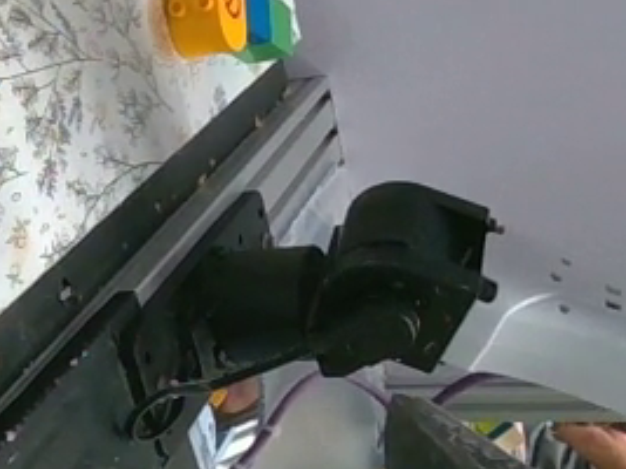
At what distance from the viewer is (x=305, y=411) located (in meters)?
0.709

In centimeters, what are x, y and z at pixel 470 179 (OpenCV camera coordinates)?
(12.2, -4.3, 83.6)

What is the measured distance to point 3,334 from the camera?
39.6 cm

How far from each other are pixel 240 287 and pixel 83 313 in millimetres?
97

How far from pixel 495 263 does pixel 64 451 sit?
0.735ft

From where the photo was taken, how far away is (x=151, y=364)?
48.8 cm

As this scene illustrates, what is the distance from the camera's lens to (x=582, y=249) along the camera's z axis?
0.843 metres

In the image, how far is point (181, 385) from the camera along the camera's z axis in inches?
19.41

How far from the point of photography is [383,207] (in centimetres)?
51.4

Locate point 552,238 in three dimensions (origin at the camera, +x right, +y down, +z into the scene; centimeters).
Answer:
(18.8, 0.4, 84.5)

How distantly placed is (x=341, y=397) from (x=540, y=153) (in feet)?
0.799

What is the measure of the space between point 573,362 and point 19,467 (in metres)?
0.268

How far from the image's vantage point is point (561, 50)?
77.4 cm

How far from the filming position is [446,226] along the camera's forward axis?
0.510 meters

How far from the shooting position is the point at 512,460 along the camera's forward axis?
0.116 metres

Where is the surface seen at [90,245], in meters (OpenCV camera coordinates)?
(-0.106, 0.005, 0.469)
